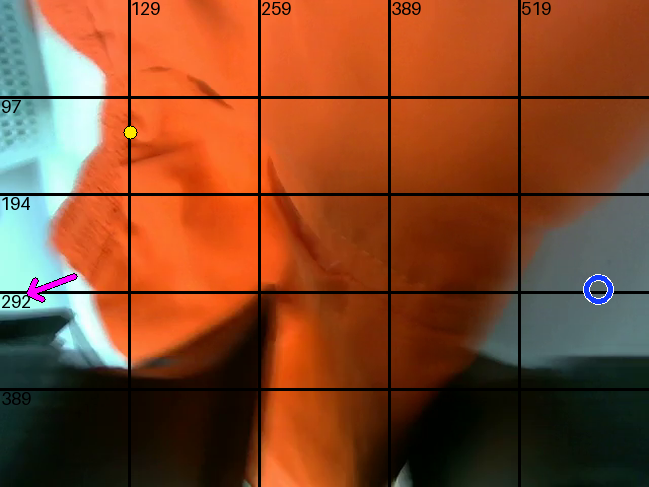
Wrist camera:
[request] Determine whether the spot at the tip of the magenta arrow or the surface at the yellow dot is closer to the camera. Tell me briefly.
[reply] The closer one is the surface at the yellow dot.
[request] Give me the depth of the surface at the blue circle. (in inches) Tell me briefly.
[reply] Close to 4.8 in.
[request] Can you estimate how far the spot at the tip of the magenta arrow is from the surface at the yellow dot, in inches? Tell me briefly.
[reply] Around 25.2 in.
